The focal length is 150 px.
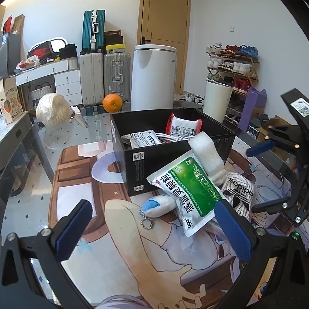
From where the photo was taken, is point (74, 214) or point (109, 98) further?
point (109, 98)

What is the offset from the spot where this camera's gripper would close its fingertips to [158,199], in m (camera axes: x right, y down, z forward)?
(0.005, 0.010, 0.020)

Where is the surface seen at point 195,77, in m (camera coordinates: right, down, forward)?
(0.706, -1.334, 2.220)

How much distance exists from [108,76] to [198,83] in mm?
1459

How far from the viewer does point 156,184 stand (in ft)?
0.50

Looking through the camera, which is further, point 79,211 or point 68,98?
point 68,98

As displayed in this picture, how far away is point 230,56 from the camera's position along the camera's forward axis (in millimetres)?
1249

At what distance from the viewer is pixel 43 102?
31.9 centimetres

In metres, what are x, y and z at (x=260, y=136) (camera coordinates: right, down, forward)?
(1.000, -0.173, 1.100)

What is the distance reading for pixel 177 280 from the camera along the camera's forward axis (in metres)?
0.10

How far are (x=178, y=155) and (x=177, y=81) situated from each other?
2718 millimetres

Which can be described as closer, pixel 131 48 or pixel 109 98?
pixel 109 98

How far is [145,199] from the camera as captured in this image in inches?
7.41

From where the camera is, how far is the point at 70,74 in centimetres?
139.7

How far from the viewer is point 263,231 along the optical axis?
2.36 inches

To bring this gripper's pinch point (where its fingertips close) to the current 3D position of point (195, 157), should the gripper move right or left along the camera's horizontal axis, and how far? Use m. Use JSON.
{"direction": "right", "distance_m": 0.050}

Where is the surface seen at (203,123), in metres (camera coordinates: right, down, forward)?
(0.097, -0.062, 0.272)

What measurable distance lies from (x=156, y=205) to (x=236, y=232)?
8.8cm

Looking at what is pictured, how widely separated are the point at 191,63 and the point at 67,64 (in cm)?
200.2

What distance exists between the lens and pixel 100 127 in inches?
14.20

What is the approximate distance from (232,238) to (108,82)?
1966 mm

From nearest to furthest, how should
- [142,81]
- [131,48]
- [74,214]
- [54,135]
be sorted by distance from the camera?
[74,214] < [54,135] < [142,81] < [131,48]

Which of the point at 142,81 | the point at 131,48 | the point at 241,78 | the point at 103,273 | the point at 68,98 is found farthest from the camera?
the point at 131,48

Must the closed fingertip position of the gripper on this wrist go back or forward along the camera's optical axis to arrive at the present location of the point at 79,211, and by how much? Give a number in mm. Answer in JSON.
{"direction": "back", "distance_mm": 44}

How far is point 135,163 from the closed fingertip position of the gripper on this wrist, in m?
0.05

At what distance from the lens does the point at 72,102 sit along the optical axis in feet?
5.33

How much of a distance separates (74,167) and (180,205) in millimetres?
188
